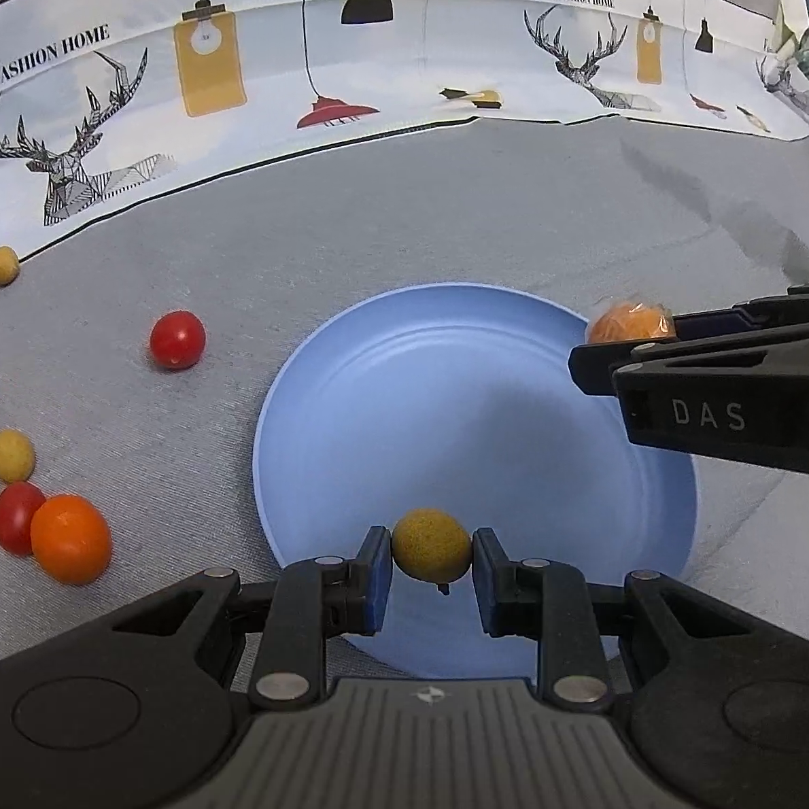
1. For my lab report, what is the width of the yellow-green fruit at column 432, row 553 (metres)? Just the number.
0.025
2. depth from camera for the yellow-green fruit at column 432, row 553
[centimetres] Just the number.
13.7
